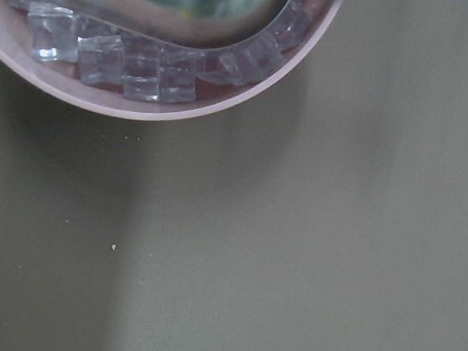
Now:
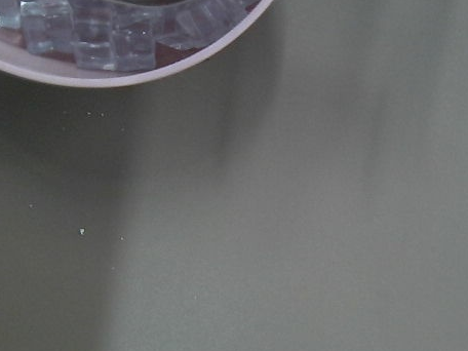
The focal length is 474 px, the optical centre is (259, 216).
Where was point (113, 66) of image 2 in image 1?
[157, 97]
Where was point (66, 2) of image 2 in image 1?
[119, 40]
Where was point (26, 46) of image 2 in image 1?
[79, 77]
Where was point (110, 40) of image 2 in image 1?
[157, 76]
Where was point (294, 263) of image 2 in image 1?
[309, 284]
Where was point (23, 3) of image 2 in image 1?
[79, 39]
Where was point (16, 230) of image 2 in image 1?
[52, 243]
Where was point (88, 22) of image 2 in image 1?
[137, 57]
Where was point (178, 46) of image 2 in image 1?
[216, 82]
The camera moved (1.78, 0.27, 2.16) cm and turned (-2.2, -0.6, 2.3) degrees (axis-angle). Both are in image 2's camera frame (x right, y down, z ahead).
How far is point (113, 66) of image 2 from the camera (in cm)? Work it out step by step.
Match in image 1: (157, 97)
Lens distortion: small
Without the rotation = (157, 97) rotated by (2.2, 0.6, -2.3) degrees = (156, 82)
Shift in x = 156 - 113 = 43 px
Pixels from centre = 156 - 259 = -103 px
Depth = (focal length * move right - pixels from centre * move ahead) / shift = (474 * 1.78 - (-103) * 2.16) / 43 = (843.72 - (-222.48)) / 43 = 1066.2 / 43 = 24.8 cm
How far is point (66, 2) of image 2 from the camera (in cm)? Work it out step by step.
Match in image 1: (119, 40)
Lens distortion: small
Without the rotation = (119, 40) rotated by (2.2, 0.6, -2.3) degrees = (115, 25)
Shift in x = 115 - 66 = 49 px
Pixels from centre = 115 - 259 = -144 px
Depth = (focal length * move right - pixels from centre * move ahead) / shift = (474 * 1.78 - (-144) * 2.16) / 49 = (843.72 - (-311.04)) / 49 = 1154.76 / 49 = 23.6 cm
